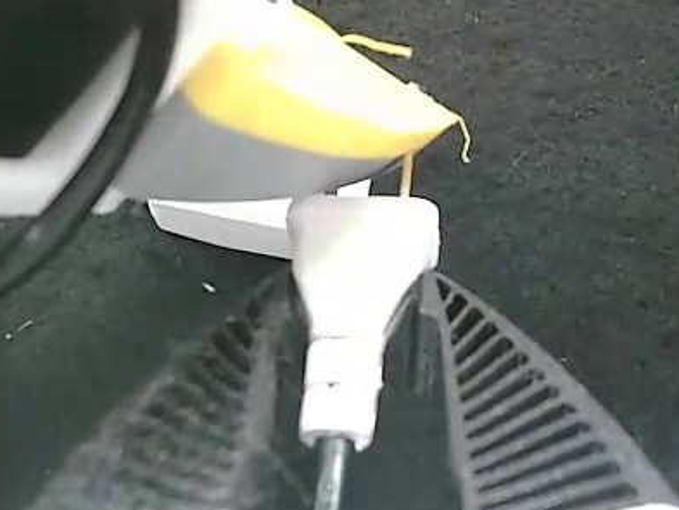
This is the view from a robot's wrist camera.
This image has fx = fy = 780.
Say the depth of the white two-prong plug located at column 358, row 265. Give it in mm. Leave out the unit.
121
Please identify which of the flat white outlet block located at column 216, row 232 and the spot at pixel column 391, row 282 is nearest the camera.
spot at pixel column 391, row 282
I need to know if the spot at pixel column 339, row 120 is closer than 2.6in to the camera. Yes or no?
No
